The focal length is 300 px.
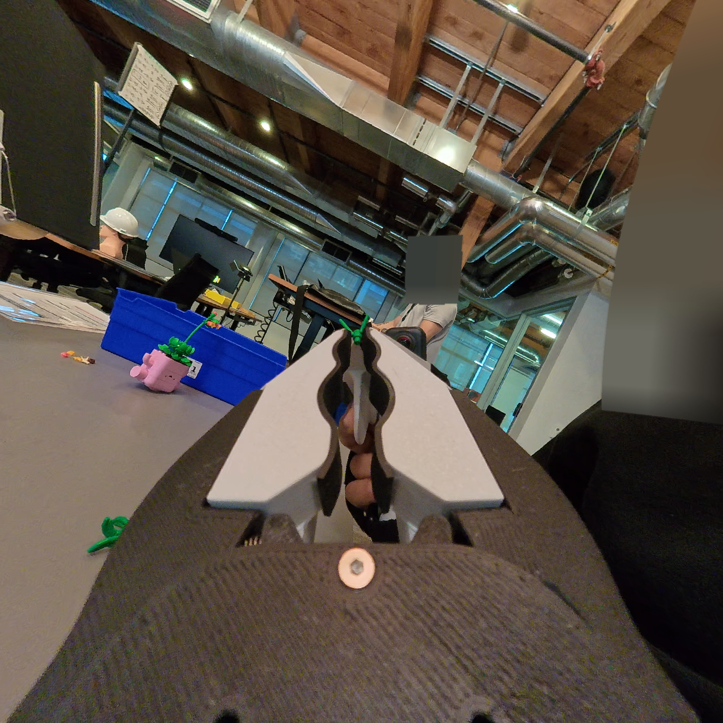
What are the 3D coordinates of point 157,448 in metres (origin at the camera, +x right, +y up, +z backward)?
(-0.207, -0.088, -0.307)

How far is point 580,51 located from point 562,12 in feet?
2.247

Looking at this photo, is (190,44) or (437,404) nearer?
(437,404)

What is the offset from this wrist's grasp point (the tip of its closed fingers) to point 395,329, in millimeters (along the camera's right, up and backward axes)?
(36, 20, -174)

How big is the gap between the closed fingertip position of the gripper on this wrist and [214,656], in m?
0.126

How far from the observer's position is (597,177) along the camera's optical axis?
2593 millimetres

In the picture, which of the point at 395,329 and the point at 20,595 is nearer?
the point at 20,595

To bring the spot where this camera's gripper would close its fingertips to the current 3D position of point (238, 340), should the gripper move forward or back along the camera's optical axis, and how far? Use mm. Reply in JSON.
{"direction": "forward", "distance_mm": 563}

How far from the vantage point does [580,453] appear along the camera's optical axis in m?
0.298

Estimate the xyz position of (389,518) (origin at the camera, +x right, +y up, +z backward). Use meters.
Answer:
(0.020, -0.112, -0.217)

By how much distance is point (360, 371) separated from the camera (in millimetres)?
192

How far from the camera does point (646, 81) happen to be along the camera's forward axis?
82.43 inches

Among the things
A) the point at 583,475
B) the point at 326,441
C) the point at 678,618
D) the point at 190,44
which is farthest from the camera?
the point at 190,44

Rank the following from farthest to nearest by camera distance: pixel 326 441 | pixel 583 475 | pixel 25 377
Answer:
pixel 25 377, pixel 583 475, pixel 326 441

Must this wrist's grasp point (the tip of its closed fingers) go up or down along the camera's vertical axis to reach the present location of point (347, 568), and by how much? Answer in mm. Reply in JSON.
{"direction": "down", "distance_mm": 49}

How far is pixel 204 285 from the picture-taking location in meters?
2.393

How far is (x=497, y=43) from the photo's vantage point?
7.276ft

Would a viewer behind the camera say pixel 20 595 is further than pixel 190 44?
No

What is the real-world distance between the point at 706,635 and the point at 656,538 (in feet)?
0.162

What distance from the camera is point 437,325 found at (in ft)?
6.816

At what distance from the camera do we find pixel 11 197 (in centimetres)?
34.5

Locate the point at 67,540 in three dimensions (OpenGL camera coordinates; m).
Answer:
(-0.173, -0.105, -0.178)

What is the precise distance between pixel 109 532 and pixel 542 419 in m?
3.337

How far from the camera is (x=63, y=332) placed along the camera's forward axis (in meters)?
0.486

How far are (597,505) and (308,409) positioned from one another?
0.283 m

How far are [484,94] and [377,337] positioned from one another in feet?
12.021

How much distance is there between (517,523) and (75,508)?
26.9cm
